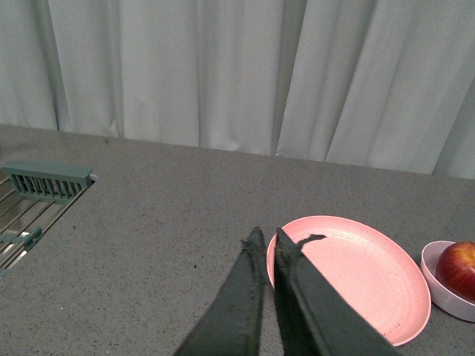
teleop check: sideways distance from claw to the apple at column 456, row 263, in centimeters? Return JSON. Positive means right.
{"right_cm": 29.1}

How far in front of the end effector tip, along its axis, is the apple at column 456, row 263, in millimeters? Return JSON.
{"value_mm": 214}

